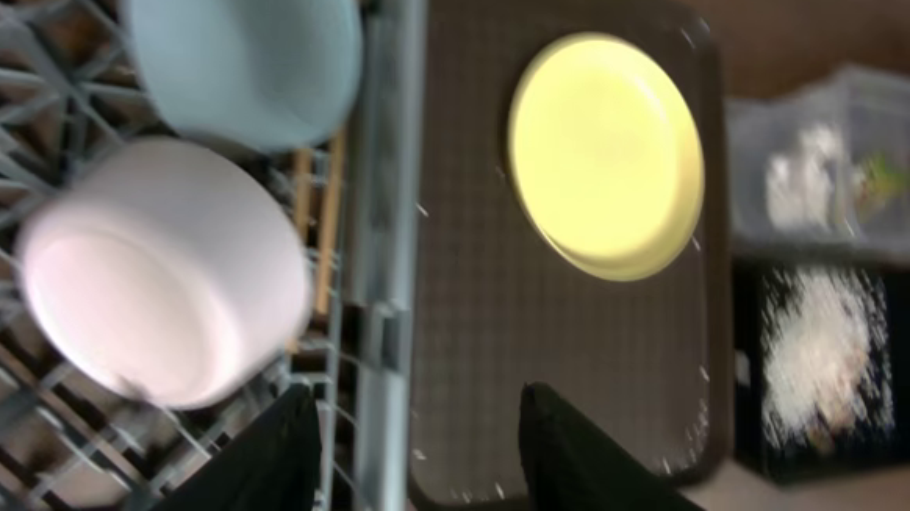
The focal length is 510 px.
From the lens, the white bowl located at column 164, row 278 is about 18.0 centimeters away.
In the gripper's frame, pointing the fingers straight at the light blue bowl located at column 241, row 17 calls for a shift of 6.5 centimeters to the left and 6.0 centimeters up.
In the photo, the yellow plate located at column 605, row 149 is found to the right of the gripper.
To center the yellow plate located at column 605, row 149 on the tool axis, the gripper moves 15.3 centimeters to the right and 4.7 centimeters down.
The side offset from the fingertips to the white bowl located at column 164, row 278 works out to 8.8 centimeters to the left.
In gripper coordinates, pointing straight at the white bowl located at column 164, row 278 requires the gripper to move down.
